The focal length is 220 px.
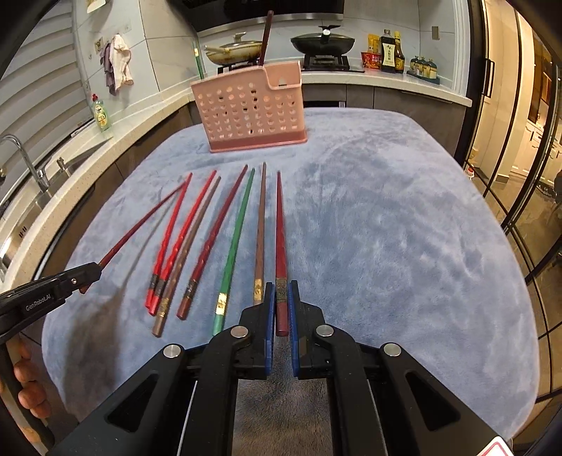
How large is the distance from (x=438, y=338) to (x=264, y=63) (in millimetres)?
1502

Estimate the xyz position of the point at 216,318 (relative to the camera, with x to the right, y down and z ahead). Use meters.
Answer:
(-0.054, 0.068, 0.165)

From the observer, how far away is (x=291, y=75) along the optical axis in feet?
1.00

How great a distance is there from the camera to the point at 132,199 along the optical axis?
0.33 meters

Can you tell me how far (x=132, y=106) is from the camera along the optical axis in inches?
29.64

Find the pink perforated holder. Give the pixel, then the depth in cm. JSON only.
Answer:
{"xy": [251, 108], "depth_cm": 31.0}

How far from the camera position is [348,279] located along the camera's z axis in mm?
178

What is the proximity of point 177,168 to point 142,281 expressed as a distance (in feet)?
0.81

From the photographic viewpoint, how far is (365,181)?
0.861 feet

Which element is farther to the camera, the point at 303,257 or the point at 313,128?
the point at 313,128

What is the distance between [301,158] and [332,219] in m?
0.14

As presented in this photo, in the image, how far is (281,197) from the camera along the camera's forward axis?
0.858 feet

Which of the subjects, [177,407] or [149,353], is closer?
[177,407]

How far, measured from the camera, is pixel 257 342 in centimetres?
7.0

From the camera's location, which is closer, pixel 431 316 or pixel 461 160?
pixel 431 316

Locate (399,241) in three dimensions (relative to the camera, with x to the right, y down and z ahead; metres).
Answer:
(0.116, 0.006, 0.195)

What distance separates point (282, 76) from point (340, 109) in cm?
23.0

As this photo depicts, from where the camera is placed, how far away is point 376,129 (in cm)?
37.7
